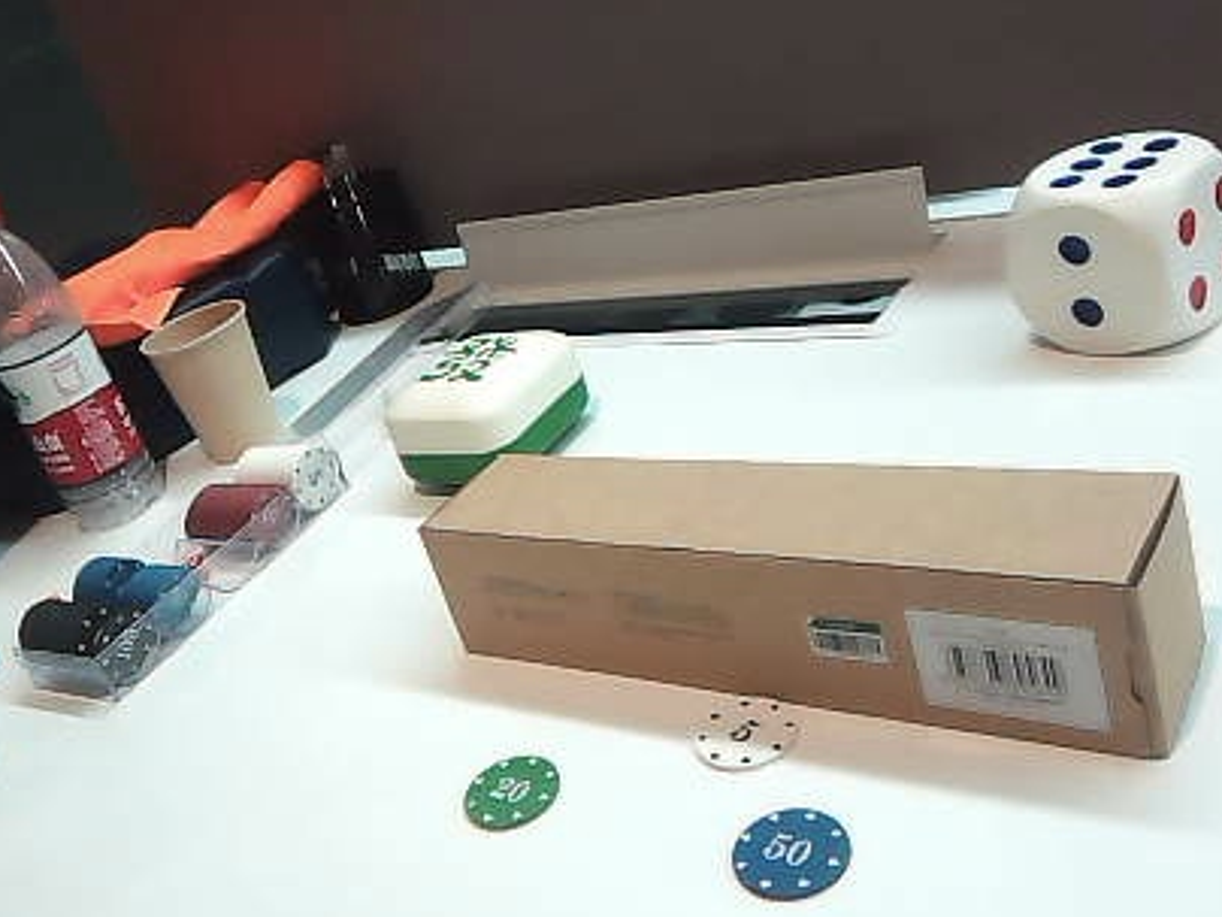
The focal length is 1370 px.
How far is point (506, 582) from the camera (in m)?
0.58
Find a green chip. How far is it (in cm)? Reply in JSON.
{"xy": [512, 791], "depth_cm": 52.5}
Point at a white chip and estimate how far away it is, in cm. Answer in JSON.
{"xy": [745, 730], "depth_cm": 50.9}
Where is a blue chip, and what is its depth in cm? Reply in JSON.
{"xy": [793, 851], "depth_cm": 44.9}
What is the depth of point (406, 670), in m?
0.63
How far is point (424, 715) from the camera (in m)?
0.59
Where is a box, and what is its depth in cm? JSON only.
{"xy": [1020, 603], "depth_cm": 43.4}
